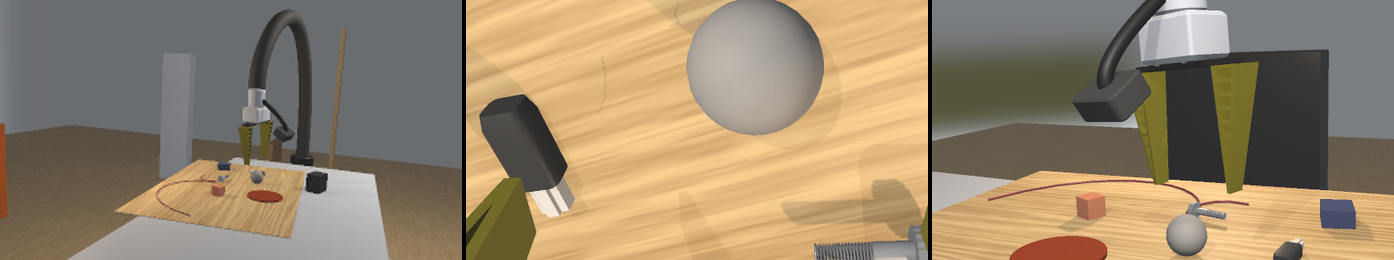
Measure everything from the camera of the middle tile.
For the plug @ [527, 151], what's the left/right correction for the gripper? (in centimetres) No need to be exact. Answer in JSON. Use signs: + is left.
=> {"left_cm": 7}
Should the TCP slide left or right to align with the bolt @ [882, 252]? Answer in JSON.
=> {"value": "right"}
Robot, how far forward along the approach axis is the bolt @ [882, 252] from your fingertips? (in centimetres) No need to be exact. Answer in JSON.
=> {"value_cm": 5}
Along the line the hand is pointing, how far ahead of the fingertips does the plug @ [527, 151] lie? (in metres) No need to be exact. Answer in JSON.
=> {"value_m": 0.06}
